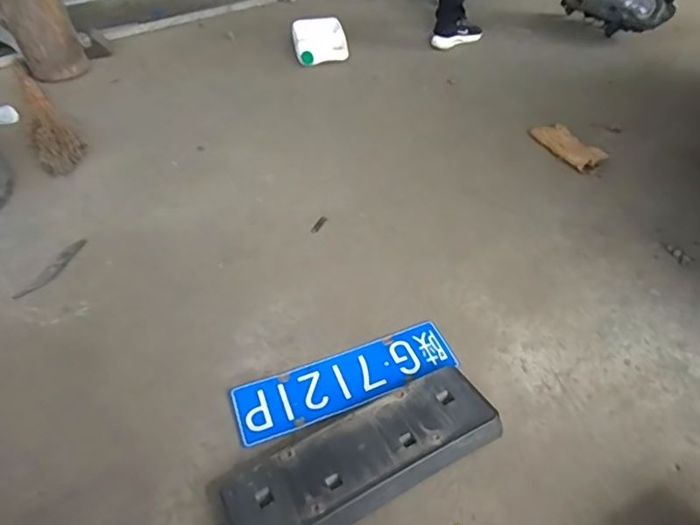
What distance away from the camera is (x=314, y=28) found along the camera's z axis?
2.278 m

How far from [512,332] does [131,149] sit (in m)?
1.399

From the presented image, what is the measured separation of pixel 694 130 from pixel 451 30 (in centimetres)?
107.9

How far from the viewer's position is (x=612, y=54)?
2.027m

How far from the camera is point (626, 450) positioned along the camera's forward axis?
0.829 metres

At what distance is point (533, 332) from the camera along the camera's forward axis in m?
1.039

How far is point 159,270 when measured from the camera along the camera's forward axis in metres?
1.326

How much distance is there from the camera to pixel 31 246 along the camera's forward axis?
1.408 metres

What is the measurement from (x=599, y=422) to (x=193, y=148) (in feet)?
5.001

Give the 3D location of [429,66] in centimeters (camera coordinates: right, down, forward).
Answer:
(32.7, -77.9, 212.9)

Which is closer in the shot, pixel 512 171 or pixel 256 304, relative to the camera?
pixel 256 304

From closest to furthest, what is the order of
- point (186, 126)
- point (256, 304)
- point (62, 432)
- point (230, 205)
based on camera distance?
1. point (62, 432)
2. point (256, 304)
3. point (230, 205)
4. point (186, 126)

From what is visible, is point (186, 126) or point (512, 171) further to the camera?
point (186, 126)

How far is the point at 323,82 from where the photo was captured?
2.040 m

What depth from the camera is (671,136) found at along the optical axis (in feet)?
5.187

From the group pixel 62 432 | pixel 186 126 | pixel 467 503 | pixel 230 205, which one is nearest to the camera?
pixel 467 503

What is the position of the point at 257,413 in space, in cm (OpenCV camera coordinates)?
(-17.3, 28.6, 96.7)

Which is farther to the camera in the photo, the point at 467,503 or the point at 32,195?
the point at 32,195

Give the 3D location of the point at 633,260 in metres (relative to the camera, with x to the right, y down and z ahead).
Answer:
(0.681, -0.004, 1.185)

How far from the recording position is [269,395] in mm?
998

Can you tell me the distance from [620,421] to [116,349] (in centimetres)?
102.3

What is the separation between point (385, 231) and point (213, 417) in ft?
2.045

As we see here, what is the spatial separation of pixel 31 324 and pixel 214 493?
64.6 cm
